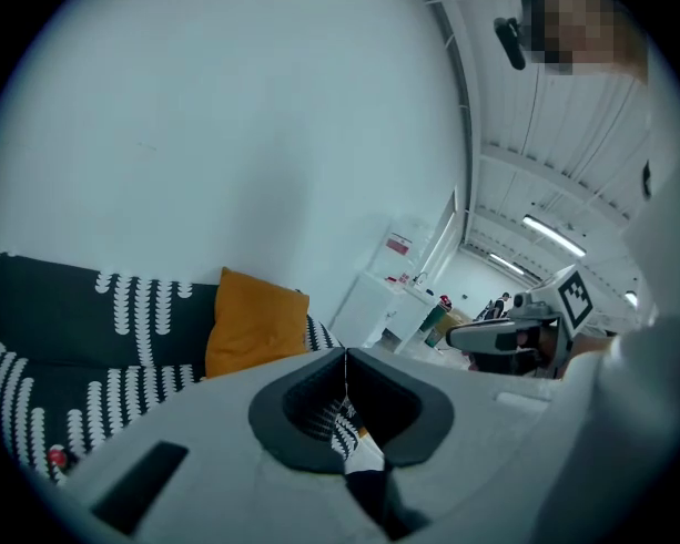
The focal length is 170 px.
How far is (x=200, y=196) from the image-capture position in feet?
1.225

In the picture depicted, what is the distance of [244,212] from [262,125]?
27.9 centimetres

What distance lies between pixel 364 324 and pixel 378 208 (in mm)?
769

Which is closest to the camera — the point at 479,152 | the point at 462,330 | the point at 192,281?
the point at 462,330

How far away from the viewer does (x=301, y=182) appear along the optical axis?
1.894 feet

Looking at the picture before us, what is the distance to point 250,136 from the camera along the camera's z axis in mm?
379

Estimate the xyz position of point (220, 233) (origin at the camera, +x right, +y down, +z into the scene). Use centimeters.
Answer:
(-38.5, -12.2, 46.8)

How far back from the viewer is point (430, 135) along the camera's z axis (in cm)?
98.8

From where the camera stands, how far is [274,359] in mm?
490

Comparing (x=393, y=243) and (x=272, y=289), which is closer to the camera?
(x=272, y=289)

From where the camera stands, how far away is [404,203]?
3.891ft

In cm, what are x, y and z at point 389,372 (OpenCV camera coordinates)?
(2.3, 4.7, 7.0)

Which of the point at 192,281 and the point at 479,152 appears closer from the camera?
the point at 192,281

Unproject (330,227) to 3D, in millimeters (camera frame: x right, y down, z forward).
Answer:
(-49, -216, 796)

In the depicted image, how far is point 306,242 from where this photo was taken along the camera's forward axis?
2.437 ft

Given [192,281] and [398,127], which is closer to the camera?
[192,281]

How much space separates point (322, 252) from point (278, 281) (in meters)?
0.260

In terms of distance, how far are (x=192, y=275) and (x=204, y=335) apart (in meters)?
0.198

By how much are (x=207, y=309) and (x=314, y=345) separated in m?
0.442

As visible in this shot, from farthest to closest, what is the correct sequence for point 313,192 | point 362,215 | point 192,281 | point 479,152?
point 479,152 > point 362,215 > point 313,192 > point 192,281

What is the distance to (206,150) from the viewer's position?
32.1 cm

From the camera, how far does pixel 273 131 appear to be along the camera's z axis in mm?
412

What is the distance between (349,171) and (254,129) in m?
0.445
